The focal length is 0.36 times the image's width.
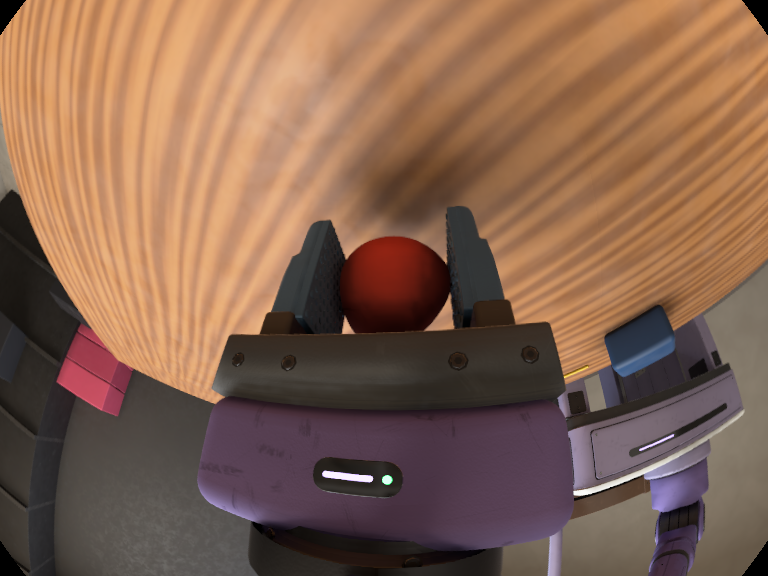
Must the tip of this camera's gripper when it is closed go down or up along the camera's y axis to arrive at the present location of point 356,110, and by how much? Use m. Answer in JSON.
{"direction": "up", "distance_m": 0.062}

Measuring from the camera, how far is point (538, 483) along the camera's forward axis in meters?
0.04

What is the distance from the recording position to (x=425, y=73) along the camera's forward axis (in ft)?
0.31

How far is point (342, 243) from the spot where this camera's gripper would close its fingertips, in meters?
0.06

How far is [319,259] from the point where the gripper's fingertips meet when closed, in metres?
0.04

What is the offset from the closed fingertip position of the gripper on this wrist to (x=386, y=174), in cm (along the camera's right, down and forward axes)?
(-0.3, -3.9, 0.8)

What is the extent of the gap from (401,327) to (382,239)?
3.8cm

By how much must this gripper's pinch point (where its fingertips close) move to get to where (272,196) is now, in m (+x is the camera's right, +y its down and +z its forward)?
(-0.071, -0.034, 0.021)

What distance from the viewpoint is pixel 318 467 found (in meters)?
0.05

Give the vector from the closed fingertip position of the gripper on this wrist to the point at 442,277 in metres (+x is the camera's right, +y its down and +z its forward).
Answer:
(0.020, 0.017, -0.016)

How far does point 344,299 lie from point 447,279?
4.5 cm

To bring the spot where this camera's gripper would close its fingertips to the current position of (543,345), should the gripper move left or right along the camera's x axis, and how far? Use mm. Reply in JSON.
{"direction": "right", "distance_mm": 34}

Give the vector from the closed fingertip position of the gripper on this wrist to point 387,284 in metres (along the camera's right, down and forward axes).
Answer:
(-0.003, 0.020, -0.025)

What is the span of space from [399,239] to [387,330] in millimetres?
38

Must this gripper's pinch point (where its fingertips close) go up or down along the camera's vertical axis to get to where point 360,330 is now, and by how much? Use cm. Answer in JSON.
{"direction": "down", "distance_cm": 3.8}

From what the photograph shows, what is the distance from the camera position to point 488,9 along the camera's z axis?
66 millimetres

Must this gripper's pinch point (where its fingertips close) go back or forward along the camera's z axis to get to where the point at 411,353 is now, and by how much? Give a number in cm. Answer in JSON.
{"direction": "back", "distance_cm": 6.5}

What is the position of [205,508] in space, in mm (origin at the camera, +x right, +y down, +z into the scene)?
(-1246, 1539, 1205)

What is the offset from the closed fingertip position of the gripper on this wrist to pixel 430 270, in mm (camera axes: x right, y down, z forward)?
(14, 14, -19)

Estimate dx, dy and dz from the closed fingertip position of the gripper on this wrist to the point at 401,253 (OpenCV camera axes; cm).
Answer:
(0.2, 0.7, -2.1)
